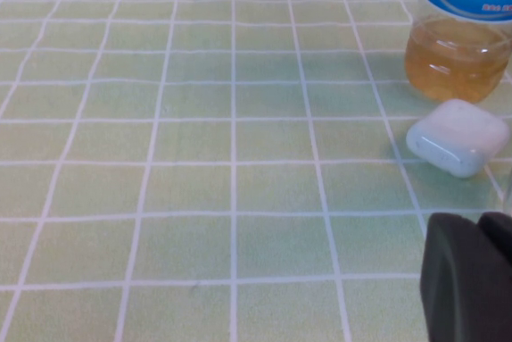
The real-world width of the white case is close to four centimetres.
